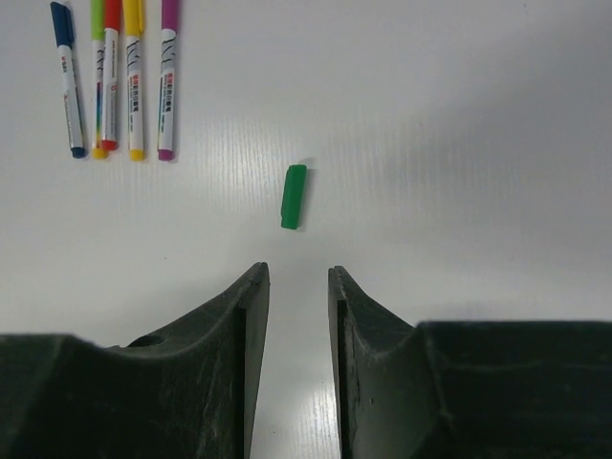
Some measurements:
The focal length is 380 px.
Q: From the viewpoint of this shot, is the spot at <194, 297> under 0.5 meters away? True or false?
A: True
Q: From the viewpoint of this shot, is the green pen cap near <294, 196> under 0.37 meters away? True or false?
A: True
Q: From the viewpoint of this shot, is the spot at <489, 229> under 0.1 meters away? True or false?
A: False
